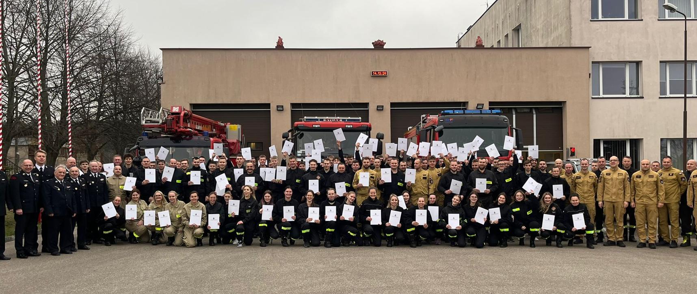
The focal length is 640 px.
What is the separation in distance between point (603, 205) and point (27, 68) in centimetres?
2560

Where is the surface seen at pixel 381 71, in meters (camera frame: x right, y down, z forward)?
(1.45, -3.29, 27.80)

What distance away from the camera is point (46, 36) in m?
29.6

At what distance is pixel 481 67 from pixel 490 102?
158cm

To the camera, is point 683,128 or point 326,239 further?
point 683,128

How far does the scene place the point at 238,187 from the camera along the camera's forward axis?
13800mm

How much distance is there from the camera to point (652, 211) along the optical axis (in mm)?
12319

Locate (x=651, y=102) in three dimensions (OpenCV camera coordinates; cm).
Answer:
(1349, -198, 2841)

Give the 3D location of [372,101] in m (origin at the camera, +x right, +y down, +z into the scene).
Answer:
(1.04, -2.00, 27.83)

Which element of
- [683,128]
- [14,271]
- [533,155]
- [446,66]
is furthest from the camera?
[446,66]

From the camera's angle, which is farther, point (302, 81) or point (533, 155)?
point (302, 81)

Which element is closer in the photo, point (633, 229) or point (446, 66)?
point (633, 229)

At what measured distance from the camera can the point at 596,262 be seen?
10.1 m

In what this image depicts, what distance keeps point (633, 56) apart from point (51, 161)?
27907mm

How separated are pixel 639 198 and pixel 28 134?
2544 centimetres

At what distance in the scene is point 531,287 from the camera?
787 centimetres

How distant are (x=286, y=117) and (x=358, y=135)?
422 inches

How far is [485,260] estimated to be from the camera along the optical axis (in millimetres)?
10175

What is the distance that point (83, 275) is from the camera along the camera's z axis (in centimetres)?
899

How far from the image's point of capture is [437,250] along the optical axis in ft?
38.3

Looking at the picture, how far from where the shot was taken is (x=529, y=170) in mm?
13444

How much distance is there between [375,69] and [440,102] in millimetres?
3258

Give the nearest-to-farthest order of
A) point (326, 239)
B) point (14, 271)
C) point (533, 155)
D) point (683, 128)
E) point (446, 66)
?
point (14, 271) → point (326, 239) → point (533, 155) → point (683, 128) → point (446, 66)
